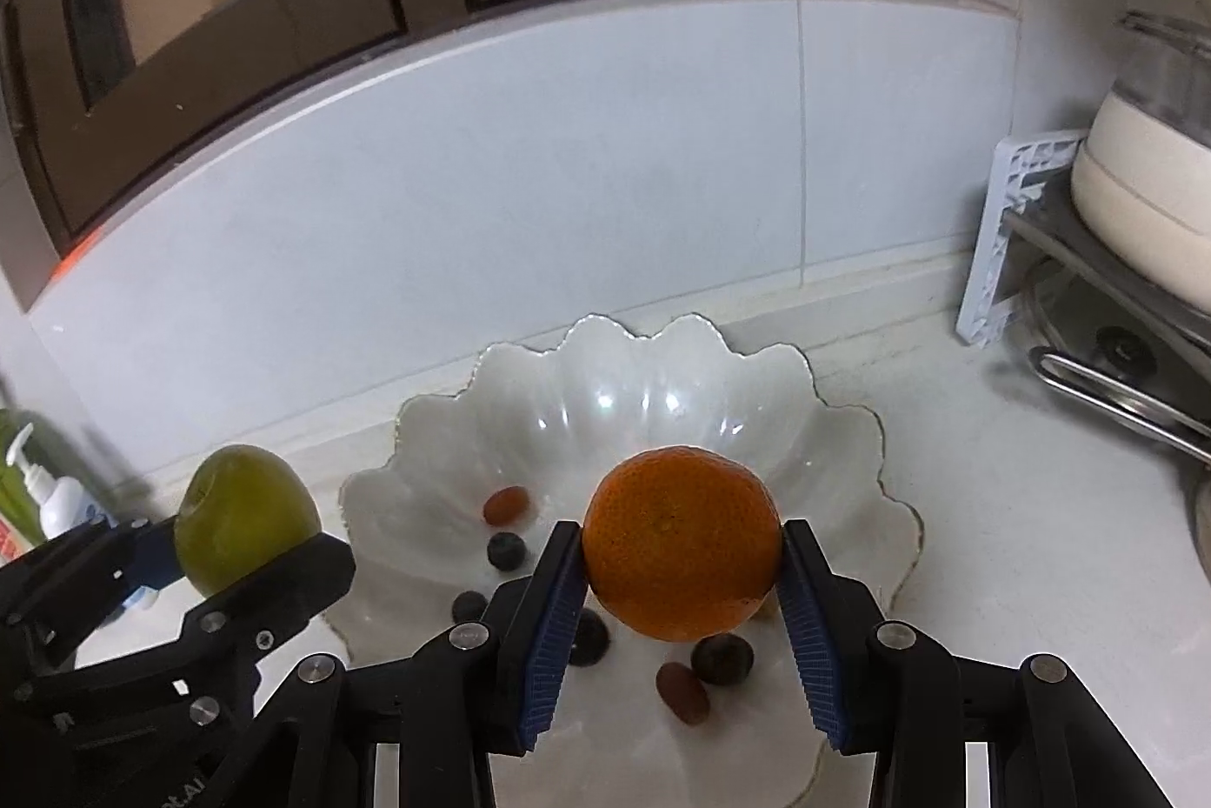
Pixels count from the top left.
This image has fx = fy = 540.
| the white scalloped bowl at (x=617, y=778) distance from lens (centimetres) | 19 |
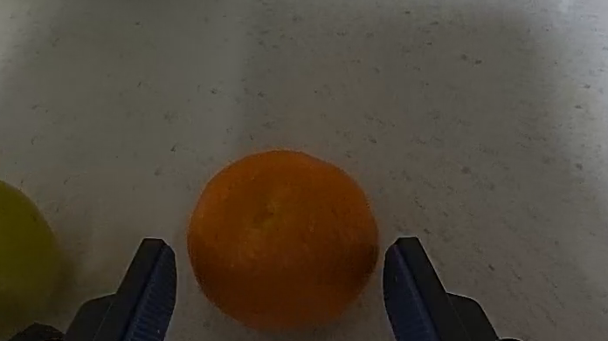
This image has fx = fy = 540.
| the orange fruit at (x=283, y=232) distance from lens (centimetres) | 11 |
